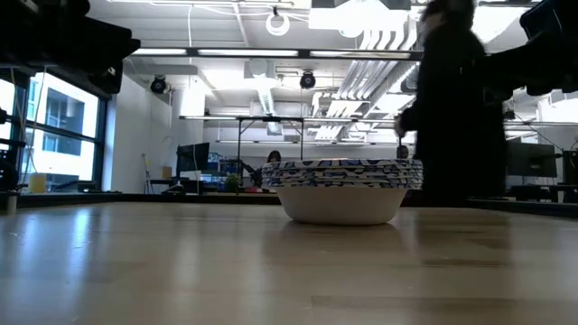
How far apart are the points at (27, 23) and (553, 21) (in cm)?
59.0
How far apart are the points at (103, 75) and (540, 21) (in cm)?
57.5
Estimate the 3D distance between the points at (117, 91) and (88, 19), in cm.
12.2
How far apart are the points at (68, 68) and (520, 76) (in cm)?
55.9
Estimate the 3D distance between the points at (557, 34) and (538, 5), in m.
0.046
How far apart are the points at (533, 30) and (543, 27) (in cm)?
1.4
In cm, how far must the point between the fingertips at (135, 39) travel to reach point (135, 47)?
1.0
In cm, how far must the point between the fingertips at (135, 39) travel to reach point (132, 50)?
1.6
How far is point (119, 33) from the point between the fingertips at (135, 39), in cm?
1.8
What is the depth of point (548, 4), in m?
0.353
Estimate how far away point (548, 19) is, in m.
0.359
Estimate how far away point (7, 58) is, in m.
0.364
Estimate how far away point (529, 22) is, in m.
0.384
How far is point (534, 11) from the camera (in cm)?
37.3
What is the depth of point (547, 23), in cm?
36.2
